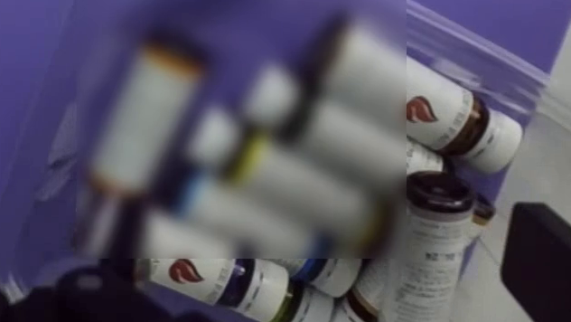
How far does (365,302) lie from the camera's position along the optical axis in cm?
26.4

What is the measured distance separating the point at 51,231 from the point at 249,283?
93mm

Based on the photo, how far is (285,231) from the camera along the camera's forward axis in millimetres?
249

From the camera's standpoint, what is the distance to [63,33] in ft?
0.781

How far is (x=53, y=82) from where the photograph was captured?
0.247 meters

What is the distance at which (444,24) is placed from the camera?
0.805 ft

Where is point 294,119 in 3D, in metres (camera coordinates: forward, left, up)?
(0.233, -0.003, 0.014)

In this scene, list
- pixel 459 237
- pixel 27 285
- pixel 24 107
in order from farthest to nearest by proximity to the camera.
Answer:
pixel 27 285 → pixel 24 107 → pixel 459 237

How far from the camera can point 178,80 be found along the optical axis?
0.225 meters

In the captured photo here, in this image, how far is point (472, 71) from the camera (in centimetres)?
25.2

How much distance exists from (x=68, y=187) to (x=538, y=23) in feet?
0.618

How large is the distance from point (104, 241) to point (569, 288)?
5.65 inches

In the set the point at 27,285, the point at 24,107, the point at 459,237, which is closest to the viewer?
the point at 459,237

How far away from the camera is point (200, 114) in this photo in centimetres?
24.0

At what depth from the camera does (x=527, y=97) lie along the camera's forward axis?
0.257 metres

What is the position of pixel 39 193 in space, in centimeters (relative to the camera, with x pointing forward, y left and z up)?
(26.5, 10.2, -1.3)

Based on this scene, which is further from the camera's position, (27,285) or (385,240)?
(27,285)

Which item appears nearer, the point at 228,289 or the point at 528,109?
the point at 228,289

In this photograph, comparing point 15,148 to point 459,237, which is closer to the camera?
point 459,237

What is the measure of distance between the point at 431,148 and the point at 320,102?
45mm

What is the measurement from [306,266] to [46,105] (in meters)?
0.118

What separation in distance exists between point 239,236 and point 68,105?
0.276 feet

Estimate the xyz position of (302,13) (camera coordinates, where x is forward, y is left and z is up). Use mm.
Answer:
(241, -6, 54)
